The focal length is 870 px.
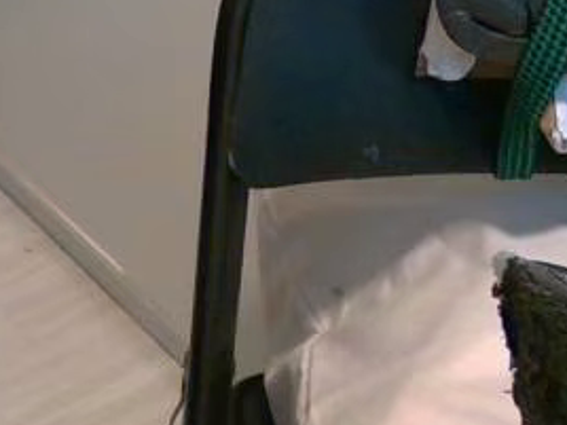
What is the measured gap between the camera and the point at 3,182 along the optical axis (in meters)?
1.241

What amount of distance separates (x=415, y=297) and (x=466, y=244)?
3.9cm

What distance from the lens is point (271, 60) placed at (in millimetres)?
377

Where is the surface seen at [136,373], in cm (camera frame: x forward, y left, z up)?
(104.0, 18.1, -19.8)

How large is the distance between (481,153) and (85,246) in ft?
2.641

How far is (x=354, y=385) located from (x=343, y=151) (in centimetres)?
10.5

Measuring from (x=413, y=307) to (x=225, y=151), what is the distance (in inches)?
4.27

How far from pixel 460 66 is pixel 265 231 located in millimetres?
202

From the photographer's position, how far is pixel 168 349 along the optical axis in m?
1.063

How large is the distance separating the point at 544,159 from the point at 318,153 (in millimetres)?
96

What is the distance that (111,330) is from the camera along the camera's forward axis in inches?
42.62

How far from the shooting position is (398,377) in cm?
36.0

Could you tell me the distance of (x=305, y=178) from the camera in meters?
0.403

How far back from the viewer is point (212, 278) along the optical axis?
15.46 inches

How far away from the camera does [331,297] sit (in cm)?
44.3

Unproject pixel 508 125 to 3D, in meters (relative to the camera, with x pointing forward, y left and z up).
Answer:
(0.368, -0.090, 0.035)

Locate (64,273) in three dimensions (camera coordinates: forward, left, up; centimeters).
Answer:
(114.7, 30.0, -8.5)

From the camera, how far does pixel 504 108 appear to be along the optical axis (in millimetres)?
377
